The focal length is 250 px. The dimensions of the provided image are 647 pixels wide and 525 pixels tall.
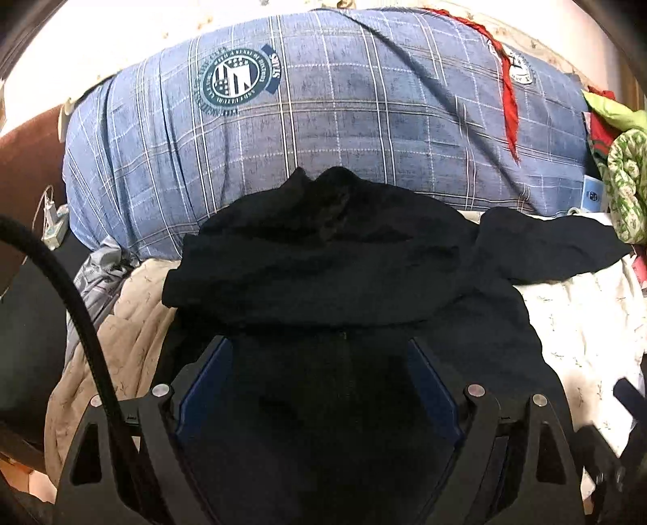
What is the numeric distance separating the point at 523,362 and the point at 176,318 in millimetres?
441

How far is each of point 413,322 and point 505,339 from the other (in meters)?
0.119

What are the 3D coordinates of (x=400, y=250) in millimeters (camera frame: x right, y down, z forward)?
(113, -28, 329)

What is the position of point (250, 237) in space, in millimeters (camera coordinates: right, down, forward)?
(-104, -52, 374)

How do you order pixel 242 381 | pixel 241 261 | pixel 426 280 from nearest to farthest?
pixel 242 381 < pixel 426 280 < pixel 241 261

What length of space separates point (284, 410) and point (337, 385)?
2.32 inches

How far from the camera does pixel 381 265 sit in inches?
12.62

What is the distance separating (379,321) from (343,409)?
104 millimetres

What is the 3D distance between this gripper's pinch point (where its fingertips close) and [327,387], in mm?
129

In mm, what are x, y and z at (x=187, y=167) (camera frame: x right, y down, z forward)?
(-223, -176, 357)

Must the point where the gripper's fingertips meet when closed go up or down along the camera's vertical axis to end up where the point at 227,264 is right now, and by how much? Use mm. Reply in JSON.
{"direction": "up", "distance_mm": 44}

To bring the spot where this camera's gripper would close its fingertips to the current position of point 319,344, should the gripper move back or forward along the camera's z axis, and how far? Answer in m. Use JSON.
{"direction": "forward", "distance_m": 0.135}

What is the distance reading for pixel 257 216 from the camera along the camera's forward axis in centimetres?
36.5

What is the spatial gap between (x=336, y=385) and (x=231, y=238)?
271 millimetres

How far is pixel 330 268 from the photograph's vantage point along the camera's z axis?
0.337 metres

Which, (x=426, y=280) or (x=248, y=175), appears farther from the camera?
(x=248, y=175)

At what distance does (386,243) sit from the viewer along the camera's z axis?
1.143 feet

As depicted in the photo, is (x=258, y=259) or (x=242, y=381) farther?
(x=258, y=259)

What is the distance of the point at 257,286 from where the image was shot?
1.018 feet

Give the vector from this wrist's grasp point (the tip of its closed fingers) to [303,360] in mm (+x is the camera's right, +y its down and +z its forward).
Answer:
(-16, 62, 124)

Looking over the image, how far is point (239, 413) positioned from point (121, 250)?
413 mm

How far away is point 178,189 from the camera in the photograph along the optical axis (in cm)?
37.0

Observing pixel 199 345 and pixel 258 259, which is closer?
pixel 199 345

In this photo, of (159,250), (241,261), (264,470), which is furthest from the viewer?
(159,250)

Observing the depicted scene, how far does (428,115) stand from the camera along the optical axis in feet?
1.095

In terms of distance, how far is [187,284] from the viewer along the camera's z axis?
0.969 ft

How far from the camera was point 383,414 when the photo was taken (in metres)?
0.201
